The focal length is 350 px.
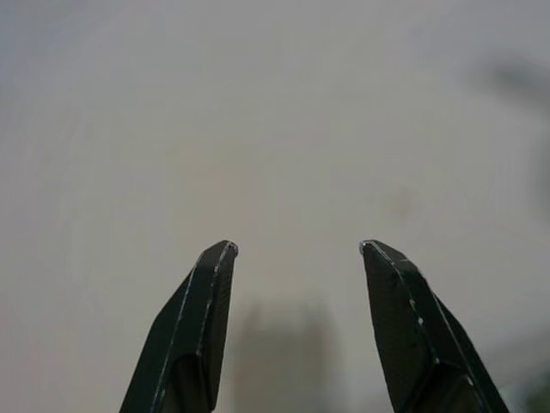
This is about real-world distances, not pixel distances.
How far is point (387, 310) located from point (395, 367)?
1.3cm

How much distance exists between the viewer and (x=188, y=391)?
2.66 inches

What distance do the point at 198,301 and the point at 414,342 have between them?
4.6cm

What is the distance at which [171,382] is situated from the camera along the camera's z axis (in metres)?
0.062

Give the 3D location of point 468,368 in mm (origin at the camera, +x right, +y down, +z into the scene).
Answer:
(35, 30, 63)

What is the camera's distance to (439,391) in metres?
0.066

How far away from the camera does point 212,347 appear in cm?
7.4

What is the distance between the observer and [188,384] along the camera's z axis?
0.067m

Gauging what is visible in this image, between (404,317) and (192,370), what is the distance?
1.82 inches

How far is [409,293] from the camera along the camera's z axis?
0.251 ft

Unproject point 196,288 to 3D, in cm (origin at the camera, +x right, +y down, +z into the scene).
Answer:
(-1.8, 1.9, 7.8)

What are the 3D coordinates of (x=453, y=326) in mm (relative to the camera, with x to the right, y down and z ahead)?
(36, 25, 70)

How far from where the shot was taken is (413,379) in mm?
71

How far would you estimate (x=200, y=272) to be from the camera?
83mm

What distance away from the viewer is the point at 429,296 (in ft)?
0.249

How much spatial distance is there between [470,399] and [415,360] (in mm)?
11
